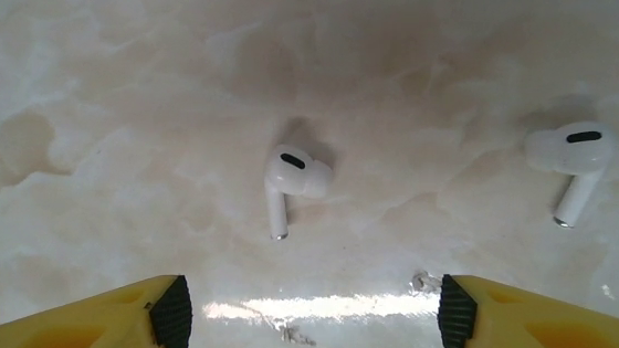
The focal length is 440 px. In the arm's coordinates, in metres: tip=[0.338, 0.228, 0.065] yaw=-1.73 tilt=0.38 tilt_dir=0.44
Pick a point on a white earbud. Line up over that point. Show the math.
White earbud: at (294, 175)
Spot straight below the gripper: (350, 215)
Error right in the picture: about -0.016 m
Error up in the picture: about 0.016 m
Picture right, in the arm's axes = (cos(yaw), sin(yaw)) = (cos(-1.73), sin(-1.73)) = (-0.159, -0.987)
Picture up, in the arm's axes = (-sin(yaw), cos(yaw)) = (0.987, -0.159)
Move = error right * picture right + error up * picture up = -0.016 * (-0.159, -0.987) + 0.016 * (0.987, -0.159) = (0.018, 0.013) m
Target = tip + move = (0.338, 0.228) + (0.018, 0.013) = (0.356, 0.241) m
Length of the move = sqrt(0.018^2 + 0.013^2) = 0.022 m
Lined up before moving (within 0.02 m)? 0.022 >= 0.02, so no
